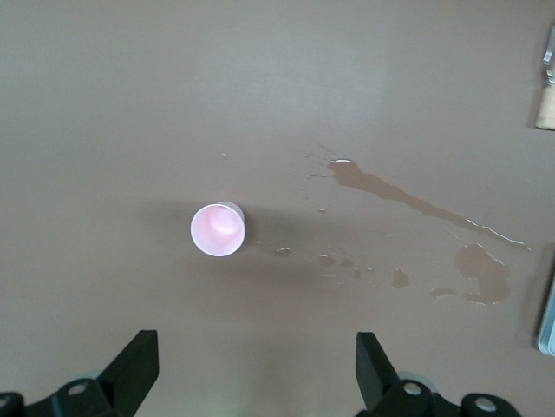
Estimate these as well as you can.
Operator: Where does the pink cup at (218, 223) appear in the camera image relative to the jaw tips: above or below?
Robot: Above
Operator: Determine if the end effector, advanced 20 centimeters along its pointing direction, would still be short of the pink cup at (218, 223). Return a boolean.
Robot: True
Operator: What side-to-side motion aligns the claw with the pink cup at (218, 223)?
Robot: Left: 0.091 meters
